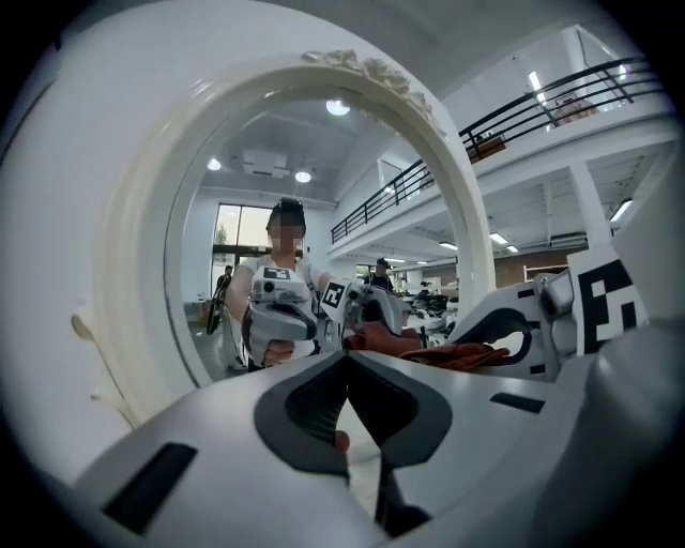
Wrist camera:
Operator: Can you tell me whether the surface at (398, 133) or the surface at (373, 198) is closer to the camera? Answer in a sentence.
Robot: Between the surface at (398, 133) and the surface at (373, 198), the one more in the foreground is the surface at (398, 133).
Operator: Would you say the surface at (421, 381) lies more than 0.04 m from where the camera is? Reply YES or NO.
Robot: YES
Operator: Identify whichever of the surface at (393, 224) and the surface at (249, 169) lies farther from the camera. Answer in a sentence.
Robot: Of the surface at (393, 224) and the surface at (249, 169), the more distant from the viewpoint is the surface at (249, 169).
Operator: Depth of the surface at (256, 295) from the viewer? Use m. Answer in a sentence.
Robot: The depth of the surface at (256, 295) is 0.20 m.
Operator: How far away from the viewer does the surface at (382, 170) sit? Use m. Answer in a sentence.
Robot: In this image, the depth of the surface at (382, 170) is roughly 4.23 m.
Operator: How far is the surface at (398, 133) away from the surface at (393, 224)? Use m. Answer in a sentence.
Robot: Between the surface at (398, 133) and the surface at (393, 224), the distance is 3.47 m.
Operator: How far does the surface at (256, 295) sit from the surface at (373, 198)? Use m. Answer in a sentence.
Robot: Taking depth into account, the surface at (373, 198) and the surface at (256, 295) are 4.95 m apart.
